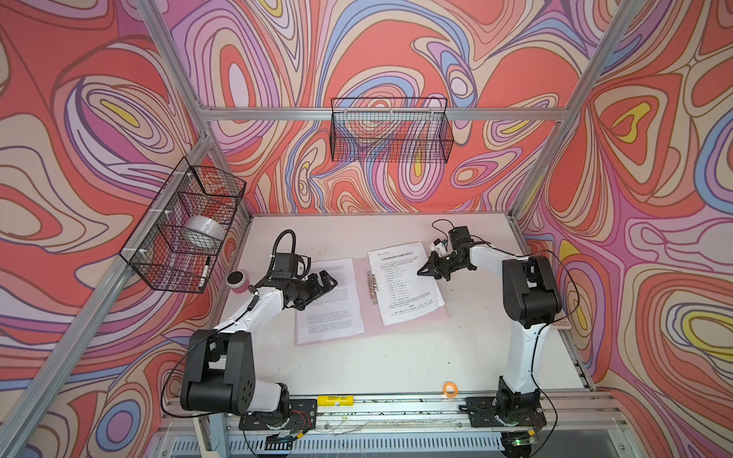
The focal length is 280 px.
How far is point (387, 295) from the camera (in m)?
0.976
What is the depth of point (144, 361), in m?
0.688
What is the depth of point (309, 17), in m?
0.758
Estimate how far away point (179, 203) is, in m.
0.786
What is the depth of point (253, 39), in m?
0.787
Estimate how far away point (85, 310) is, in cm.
54.0
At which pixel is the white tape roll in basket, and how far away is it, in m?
(206, 232), 0.737 m
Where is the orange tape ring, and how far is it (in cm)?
(448, 384), 79.1 cm
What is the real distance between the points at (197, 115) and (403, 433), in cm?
112.2
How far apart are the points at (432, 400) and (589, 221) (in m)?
0.705
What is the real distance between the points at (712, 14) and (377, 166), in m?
0.865
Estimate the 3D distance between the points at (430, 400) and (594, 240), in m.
0.669
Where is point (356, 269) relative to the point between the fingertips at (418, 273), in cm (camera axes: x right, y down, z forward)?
-22.3, -1.1, 3.2
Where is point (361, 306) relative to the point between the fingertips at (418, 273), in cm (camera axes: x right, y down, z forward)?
-20.2, 10.5, -6.1
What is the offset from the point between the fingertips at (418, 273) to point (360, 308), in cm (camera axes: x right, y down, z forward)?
-20.6, 11.3, -6.7
